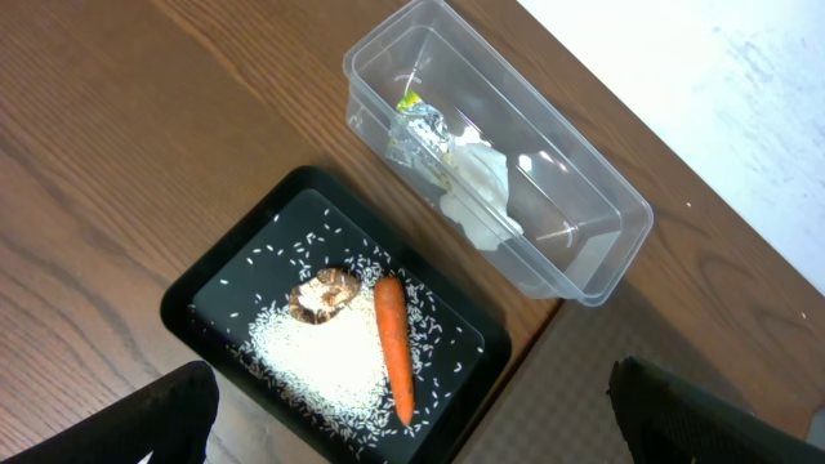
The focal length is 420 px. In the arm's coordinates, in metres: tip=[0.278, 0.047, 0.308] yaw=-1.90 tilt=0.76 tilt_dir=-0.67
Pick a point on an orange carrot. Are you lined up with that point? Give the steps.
Orange carrot: pixel (391, 307)
Going straight down, the gripper lands at: (312, 348)
Gap right in the picture ≈ 0.067 m
Gap up in the picture ≈ 0.038 m
Picture right, in the arm's axes = (cos(yaw), sin(yaw)) = (cos(-1.90), sin(-1.90)) = (-0.323, -0.946)
Picture up, in the arm's axes = (-sin(yaw), cos(yaw)) = (0.946, -0.323)
Move = gap right * picture right + gap up * picture up = 0.067 * (-0.323, -0.946) + 0.038 * (0.946, -0.323) = (0.014, -0.076) m
Target = tip + move = (0.278, 0.047) + (0.014, -0.076) = (0.292, -0.029) m
Distance to move = sqrt(0.014^2 + (-0.076)^2) = 0.077 m
Lined up (within 0.02 m)? 0.077 >= 0.02, so no
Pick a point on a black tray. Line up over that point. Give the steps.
Black tray: pixel (311, 201)
Going straight down, the gripper lands at: (312, 348)
Gap right in the picture ≈ -0.009 m
Gap up in the picture ≈ 0.141 m
Picture right, in the arm's axes = (cos(yaw), sin(yaw)) = (cos(-1.90), sin(-1.90)) = (-0.323, -0.946)
Picture up, in the arm's axes = (-sin(yaw), cos(yaw)) = (0.946, -0.323)
Move = gap right * picture right + gap up * picture up = -0.009 * (-0.323, -0.946) + 0.141 * (0.946, -0.323) = (0.136, -0.037) m
Target = tip + move = (0.278, 0.047) + (0.136, -0.037) = (0.414, 0.010) m
Distance to move = sqrt(0.136^2 + (-0.037)^2) = 0.141 m
Already lined up (within 0.02 m)? 0.141 >= 0.02, so no
